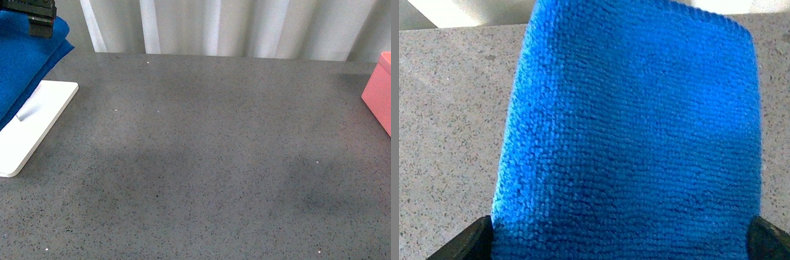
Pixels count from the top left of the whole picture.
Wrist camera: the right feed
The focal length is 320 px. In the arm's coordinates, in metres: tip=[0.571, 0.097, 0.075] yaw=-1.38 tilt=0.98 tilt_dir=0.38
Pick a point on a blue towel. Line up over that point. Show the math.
Blue towel: at (628, 124)
Going straight down, the gripper lands at: (614, 228)
Error right in the picture: about 0.007 m
Error up in the picture: about 0.032 m
Picture right, in the arm's axes = (cos(yaw), sin(yaw)) = (cos(-1.38), sin(-1.38)) = (0.190, -0.982)
Picture up, in the arm's axes = (-sin(yaw), cos(yaw)) = (0.982, 0.190)
Move = error right * picture right + error up * picture up = 0.007 * (0.190, -0.982) + 0.032 * (0.982, 0.190) = (0.033, -0.001) m
Target = tip + move = (0.571, 0.097) + (0.033, -0.001) = (0.604, 0.096) m
Length of the move = sqrt(0.033^2 + (-0.001)^2) = 0.033 m
Lined up already (within 0.02 m)? 0.033 >= 0.02, so no
